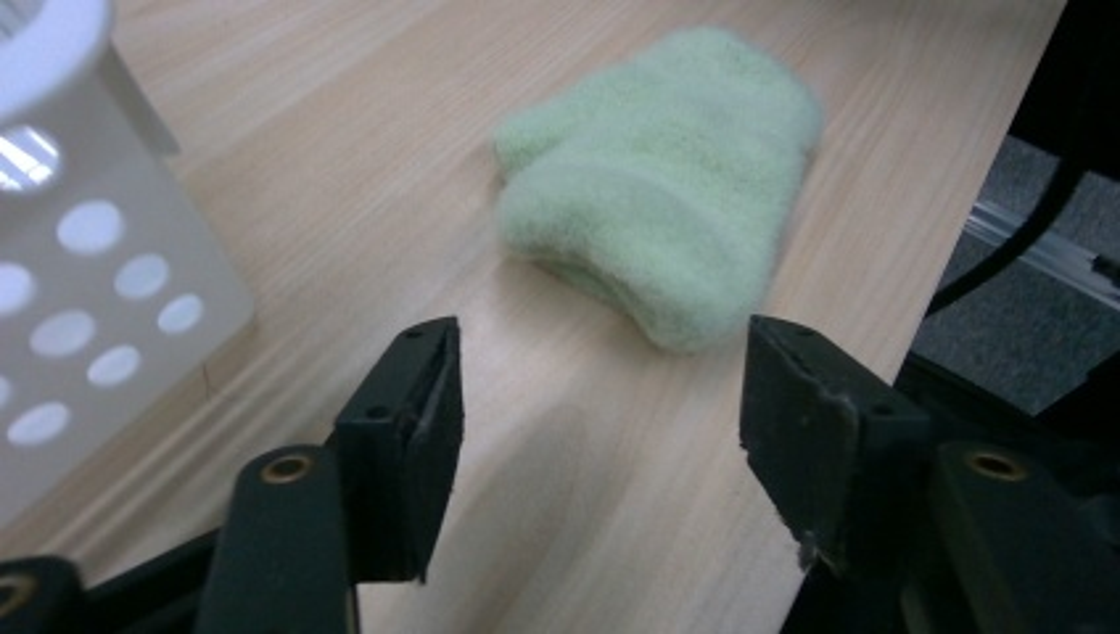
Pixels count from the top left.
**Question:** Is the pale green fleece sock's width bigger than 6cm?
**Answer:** Yes.

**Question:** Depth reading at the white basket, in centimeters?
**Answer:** Roughly 10.4cm.

